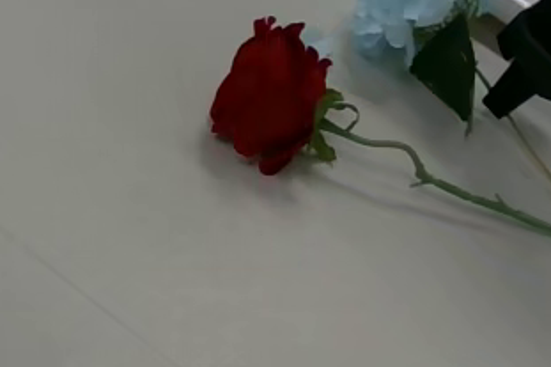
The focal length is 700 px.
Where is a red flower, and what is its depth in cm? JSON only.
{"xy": [270, 94], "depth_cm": 40.7}
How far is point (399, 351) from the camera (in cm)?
38.6
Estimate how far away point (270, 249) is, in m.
0.403
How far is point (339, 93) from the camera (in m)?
0.472
